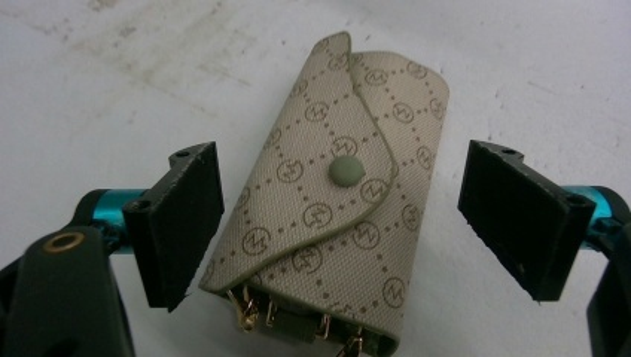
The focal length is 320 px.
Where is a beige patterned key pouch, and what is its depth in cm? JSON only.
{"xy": [310, 269], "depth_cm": 8.8}
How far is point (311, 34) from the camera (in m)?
0.171
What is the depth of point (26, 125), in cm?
14.2
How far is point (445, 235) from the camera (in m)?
0.122
